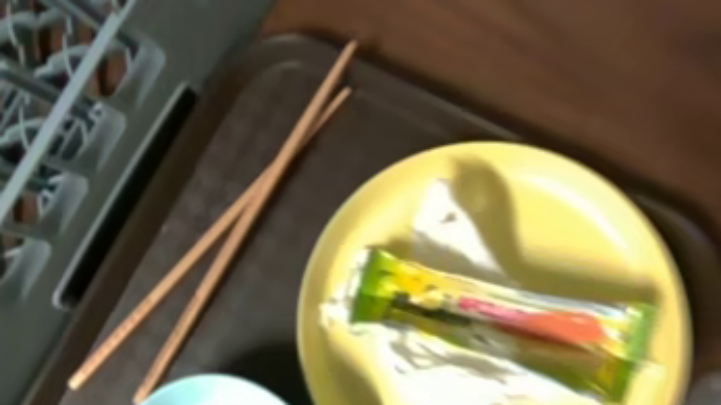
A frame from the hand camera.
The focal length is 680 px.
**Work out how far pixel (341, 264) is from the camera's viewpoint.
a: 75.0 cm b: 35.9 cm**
b

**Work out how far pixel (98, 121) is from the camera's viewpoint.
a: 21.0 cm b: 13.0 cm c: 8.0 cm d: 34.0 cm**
d

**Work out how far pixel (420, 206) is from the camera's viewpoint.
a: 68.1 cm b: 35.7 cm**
b

